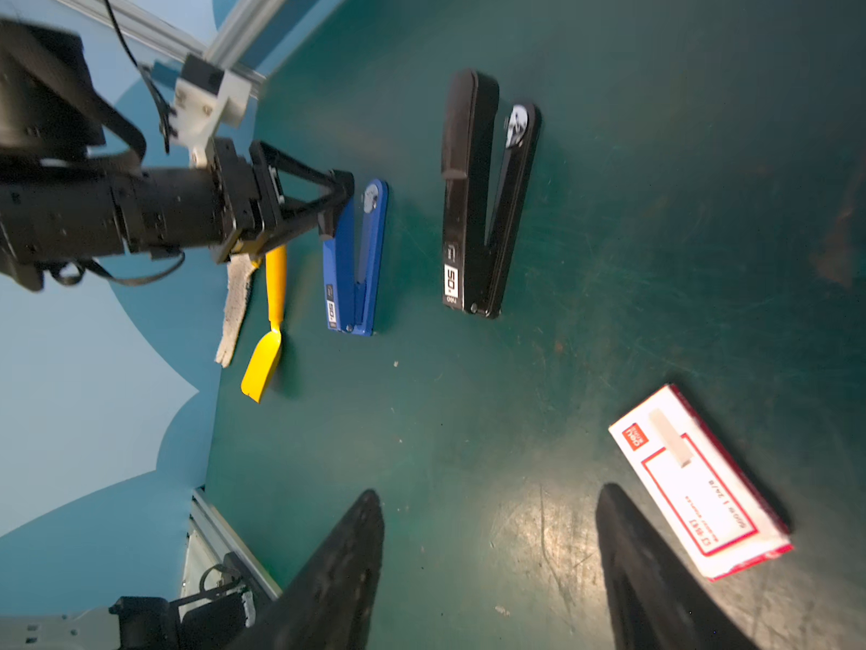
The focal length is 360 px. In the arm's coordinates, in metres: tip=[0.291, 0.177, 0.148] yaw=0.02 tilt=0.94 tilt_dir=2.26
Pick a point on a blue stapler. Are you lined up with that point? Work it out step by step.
Blue stapler: pixel (346, 260)
Spot straight below the gripper: (631, 447)
Offset right in the image ≈ -0.254 m
Offset up in the image ≈ 0.142 m
Image right, in the arm's axes = (cos(yaw), sin(yaw)) = (cos(0.02), sin(0.02)) = (1.000, 0.020)
Image up, in the arm's axes = (-sin(yaw), cos(yaw)) = (-0.020, 1.000)
Move = offset right * image right + offset up * image up = -0.254 * (1.000, 0.020) + 0.142 * (-0.020, 1.000) = (-0.257, 0.137) m
Goal = tip + move = (0.291, 0.177) + (-0.257, 0.137) = (0.034, 0.314) m
Distance to move = sqrt((-0.257)^2 + 0.137^2) = 0.291 m
Lined up (within 0.02 m)? 0.291 >= 0.02, so no
